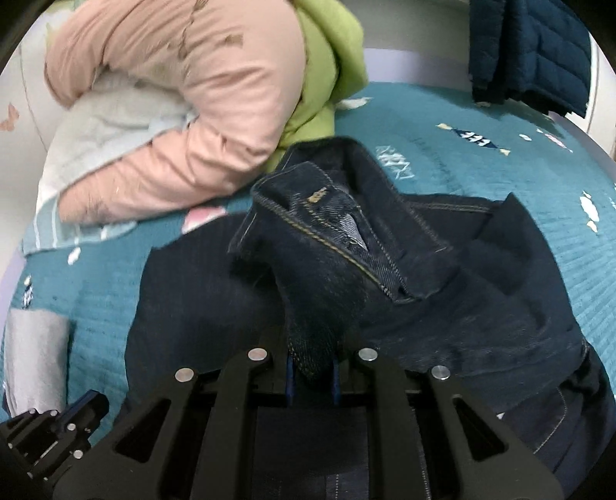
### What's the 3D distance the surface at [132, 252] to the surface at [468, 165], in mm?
About 530 mm.

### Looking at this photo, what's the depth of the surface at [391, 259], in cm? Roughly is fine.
About 19 cm.

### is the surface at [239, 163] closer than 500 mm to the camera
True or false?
True.

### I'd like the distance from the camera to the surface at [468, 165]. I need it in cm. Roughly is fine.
About 31 cm.

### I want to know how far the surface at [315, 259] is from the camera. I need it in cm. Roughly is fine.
About 9 cm.

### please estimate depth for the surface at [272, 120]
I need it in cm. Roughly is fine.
About 23 cm.

